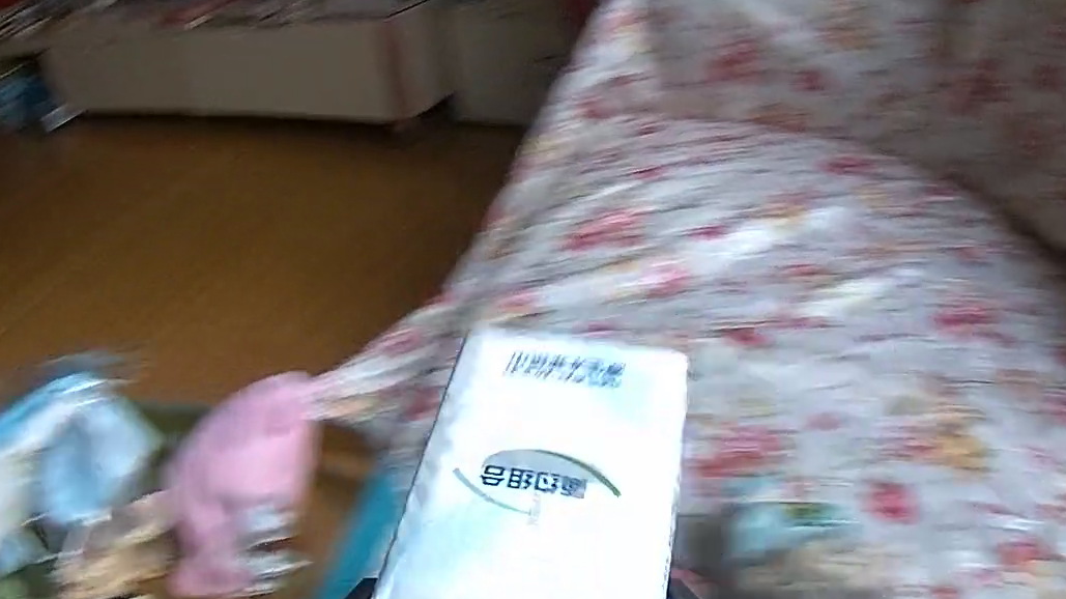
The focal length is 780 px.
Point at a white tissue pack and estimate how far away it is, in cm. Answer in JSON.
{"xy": [531, 549], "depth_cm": 12.2}
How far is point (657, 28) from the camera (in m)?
0.667
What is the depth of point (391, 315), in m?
1.170
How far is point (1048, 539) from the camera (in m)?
0.310
